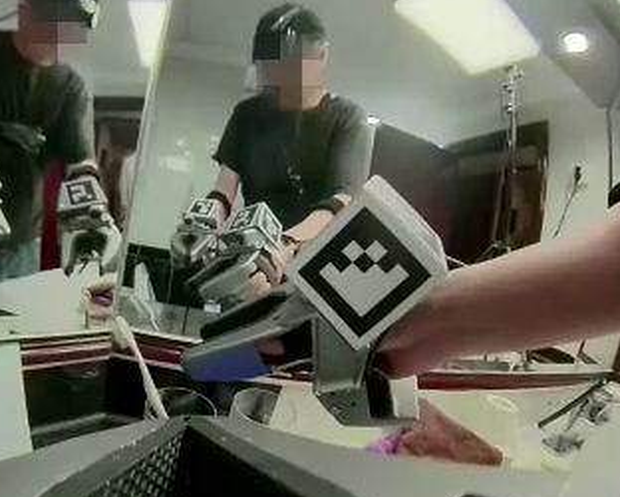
(1) How far away does the surface at (x=185, y=110) sit from the point where this was shot? (Unit: centimetres)
Solution: 160.8 centimeters
(2) please estimate depth for the surface at (x=38, y=384)
(Unit: centimetres)
Solution: 21.5 centimeters
(3) the surface at (x=432, y=434) or the surface at (x=134, y=466) nearer to camera
Solution: the surface at (x=134, y=466)
(4) Range to the surface at (x=163, y=412)? (Unit: centimetres)
Solution: 25.3 centimeters
(5) Guess how far the surface at (x=310, y=464) is from the lens. (Unit: centimetres)
Solution: 7.0 centimeters
(6) So how far away from us is the surface at (x=181, y=402) in this picture? (Unit: centimetres)
Solution: 28.6 centimeters
